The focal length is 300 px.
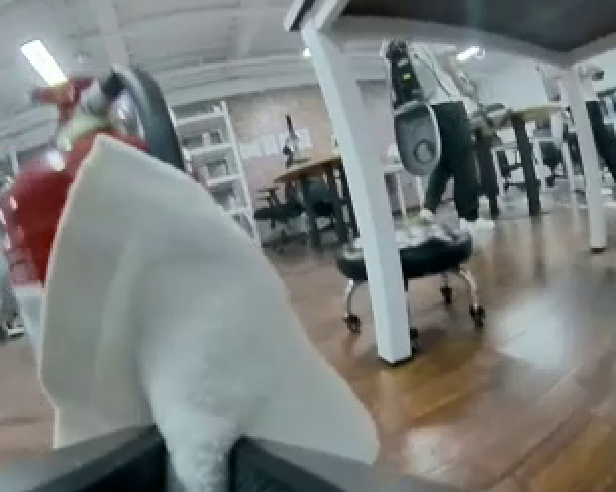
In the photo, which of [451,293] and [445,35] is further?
[451,293]

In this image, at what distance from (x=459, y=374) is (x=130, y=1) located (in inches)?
148.00

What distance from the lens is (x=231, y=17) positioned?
3229 millimetres

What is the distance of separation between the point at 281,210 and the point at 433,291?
241.4cm

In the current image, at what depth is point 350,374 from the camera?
2.059ft

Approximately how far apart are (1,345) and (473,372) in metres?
2.416

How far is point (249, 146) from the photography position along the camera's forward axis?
4258 millimetres

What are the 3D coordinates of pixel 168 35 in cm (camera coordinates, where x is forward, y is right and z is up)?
(308.5, -148.5, 263.4)

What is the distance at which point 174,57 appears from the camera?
354.7cm

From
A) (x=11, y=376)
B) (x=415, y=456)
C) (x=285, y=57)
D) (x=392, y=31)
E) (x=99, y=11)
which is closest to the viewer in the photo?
(x=415, y=456)

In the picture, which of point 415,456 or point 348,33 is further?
point 348,33

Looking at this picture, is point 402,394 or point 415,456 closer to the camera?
point 415,456

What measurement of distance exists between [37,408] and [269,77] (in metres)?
4.811

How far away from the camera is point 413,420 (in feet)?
1.486

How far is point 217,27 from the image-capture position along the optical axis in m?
3.319

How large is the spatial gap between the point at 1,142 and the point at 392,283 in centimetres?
505.8

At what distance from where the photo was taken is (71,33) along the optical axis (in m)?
2.234

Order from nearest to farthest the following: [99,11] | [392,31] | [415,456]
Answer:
[415,456] → [392,31] → [99,11]

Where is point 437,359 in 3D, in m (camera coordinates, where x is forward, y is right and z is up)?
(0.623, 0.275, -0.225)

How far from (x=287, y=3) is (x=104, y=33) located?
221.2cm

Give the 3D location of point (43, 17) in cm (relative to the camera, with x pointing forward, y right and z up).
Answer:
(182.6, -225.7, 234.0)

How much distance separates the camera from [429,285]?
113.3 cm

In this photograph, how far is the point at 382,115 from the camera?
5.045 meters
